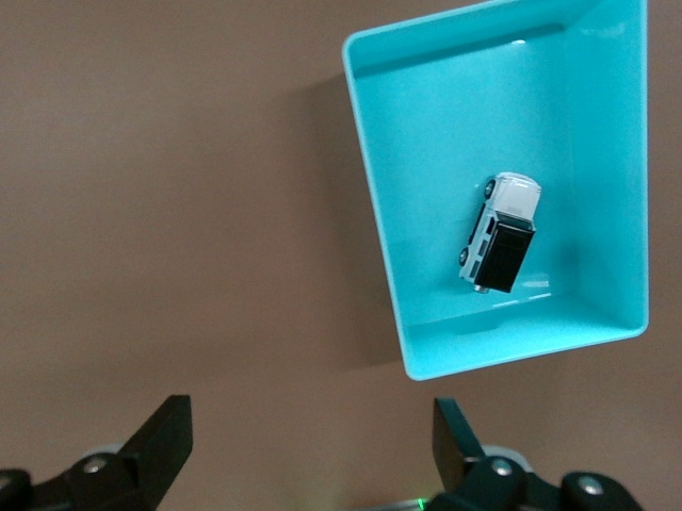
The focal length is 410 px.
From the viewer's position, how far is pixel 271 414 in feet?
1.731

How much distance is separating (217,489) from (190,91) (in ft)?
1.661

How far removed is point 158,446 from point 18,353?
1.659ft

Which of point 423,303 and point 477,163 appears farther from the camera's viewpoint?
point 423,303

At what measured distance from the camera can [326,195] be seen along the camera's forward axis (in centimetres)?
45.6

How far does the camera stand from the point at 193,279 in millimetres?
477

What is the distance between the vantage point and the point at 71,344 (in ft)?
1.620

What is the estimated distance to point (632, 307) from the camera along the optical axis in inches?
16.06

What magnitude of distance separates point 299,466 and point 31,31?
58.2 centimetres

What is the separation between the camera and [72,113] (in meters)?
0.425

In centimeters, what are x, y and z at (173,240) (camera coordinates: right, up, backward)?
(-19.2, 1.9, -46.4)

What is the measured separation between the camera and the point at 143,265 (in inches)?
18.51

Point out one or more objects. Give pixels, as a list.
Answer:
- bin (384, 223)

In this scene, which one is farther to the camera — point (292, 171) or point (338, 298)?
point (338, 298)

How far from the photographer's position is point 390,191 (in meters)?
0.458

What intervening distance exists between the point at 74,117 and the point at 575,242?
570 millimetres

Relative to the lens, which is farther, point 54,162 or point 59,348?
point 59,348

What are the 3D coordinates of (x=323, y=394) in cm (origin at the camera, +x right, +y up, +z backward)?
(-2.5, -17.4, -52.2)
